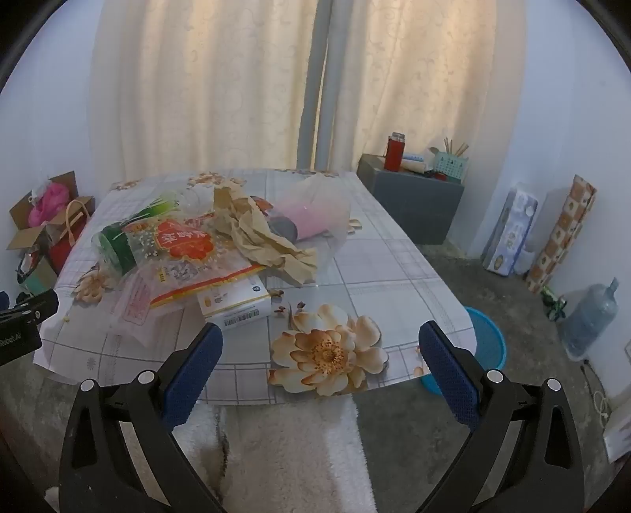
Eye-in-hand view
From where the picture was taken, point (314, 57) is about 82.6cm away.
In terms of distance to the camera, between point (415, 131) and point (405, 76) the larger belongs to point (415, 131).
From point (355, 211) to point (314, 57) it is 91.5cm.
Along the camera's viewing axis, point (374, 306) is 27.5cm out.
